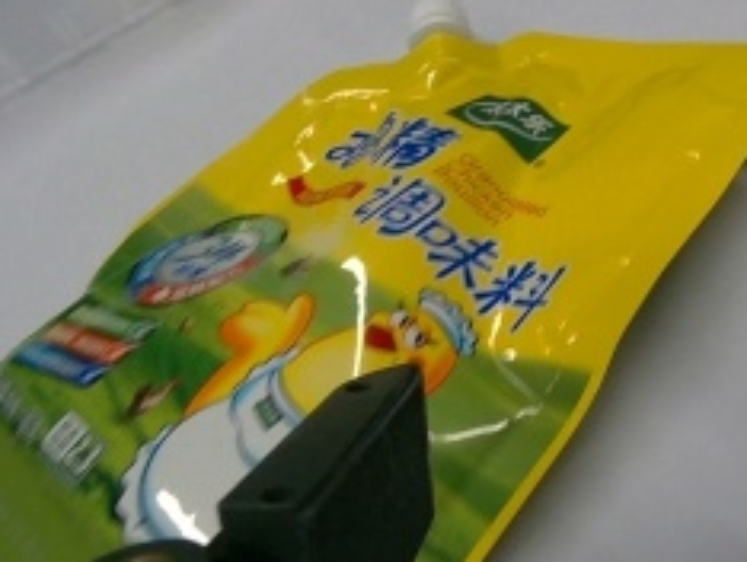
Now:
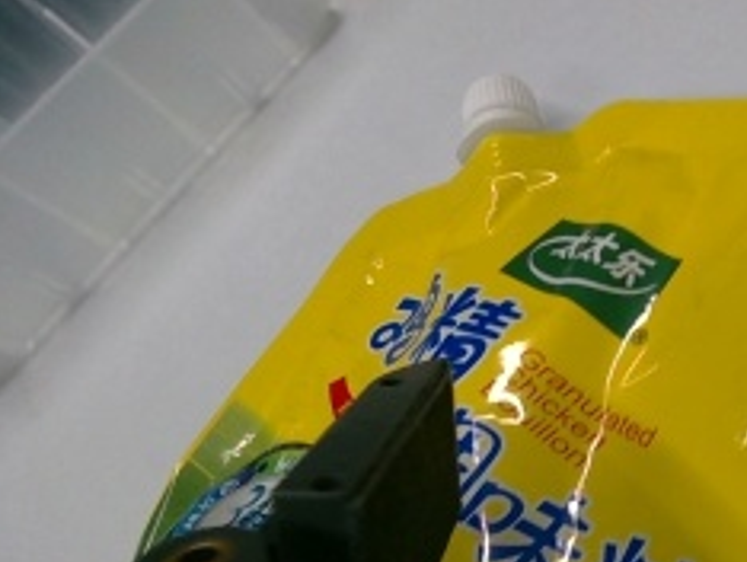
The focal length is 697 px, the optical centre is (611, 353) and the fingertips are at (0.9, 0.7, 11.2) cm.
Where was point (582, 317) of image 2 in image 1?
[503, 145]
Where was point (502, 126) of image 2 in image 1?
[445, 28]
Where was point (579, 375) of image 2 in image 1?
[498, 176]
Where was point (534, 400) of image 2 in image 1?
[468, 183]
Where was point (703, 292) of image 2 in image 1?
[583, 144]
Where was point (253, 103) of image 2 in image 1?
out of view
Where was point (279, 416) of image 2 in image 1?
[239, 198]
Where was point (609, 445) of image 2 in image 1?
[514, 217]
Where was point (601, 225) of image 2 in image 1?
[518, 98]
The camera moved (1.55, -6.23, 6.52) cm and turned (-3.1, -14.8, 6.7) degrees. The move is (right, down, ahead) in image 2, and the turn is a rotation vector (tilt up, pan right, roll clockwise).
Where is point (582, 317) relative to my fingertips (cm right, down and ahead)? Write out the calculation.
Match in image 1: (503, 145)
Lens distortion: small
Without the rotation = (503, 145) rotated by (3.1, 14.8, -6.7) degrees = (658, 109)
Disparity in y = 109 - 317 = -208 px
Pixels from centre = 109 - 353 = -244 px
Depth = (focal length · move down - pixels from centre · move ahead) / disparity = (697 · (-6.23) - (-244) · 6.52) / (-208) = (-4342.31 - (-1590.88)) / (-208) = -2751.43 / (-208) = 13.2 cm
Right of the camera = (x - centre x) · depth / focal length = (582 - 611) · 13.2 / 697 = -0.5 cm
Down from the camera = (y - centre y) · depth / focal length = (317 - 353) · 13.2 / 697 = -0.7 cm
Offset = (right, down, depth) - fingertips = (-0.5, -0.7, 13.2) - (0.9, 0.7, 11.2) = (-1.4, -1.4, 2.0) cm
Is that point where the fingertips would close? no
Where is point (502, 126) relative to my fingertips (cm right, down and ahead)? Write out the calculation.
Match in image 1: (445, 28)
Lens distortion: small
Without the rotation = (445, 28) rotated by (3.1, 14.8, -6.7) degrees = (587, 4)
Disparity in y = 4 - 126 = -122 px
Pixels from centre = 4 - 353 = -349 px
Depth = (focal length · move down - pixels from centre · move ahead) / disparity = (697 · (-6.23) - (-349) · 6.52) / (-122) = (-4342.31 - (-2275.48)) / (-122) = -2066.83 / (-122) = 16.9 cm
Right of the camera = (x - centre x) · depth / focal length = (502 - 611) · 16.9 / 697 = -2.6 cm
Down from the camera = (y - centre y) · depth / focal length = (126 - 353) · 16.9 / 697 = -5.5 cm
Offset = (right, down, depth) - fingertips = (-2.6, -5.5, 16.9) - (0.9, 0.7, 11.2) = (-3.5, -6.2, 5.7) cm
Is that point where the fingertips would close? no
